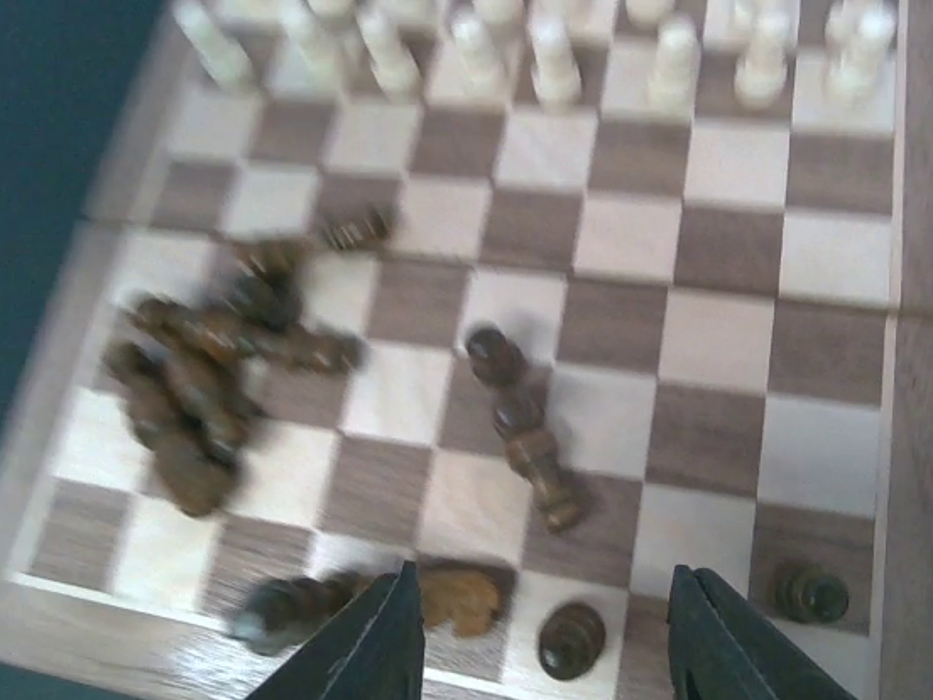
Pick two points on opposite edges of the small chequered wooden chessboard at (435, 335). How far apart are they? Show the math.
Real span ≈ 25.2 cm
Edges: (99, 314), (891, 365)
Span in pixels = √((891 - 99)² + (365 - 314)²) = 794 px
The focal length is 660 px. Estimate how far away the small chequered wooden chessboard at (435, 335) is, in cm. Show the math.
Distance = focal length · real span / span in pixels = 660 · 25.2 / 794 = 20.9 cm
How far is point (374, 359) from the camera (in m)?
0.206
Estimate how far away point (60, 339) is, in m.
0.224
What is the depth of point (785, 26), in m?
0.190
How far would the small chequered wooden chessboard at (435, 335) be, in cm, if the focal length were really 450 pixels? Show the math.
Distance = focal length · real span / span in pixels = 450 · 25.2 / 794 = 14.3 cm
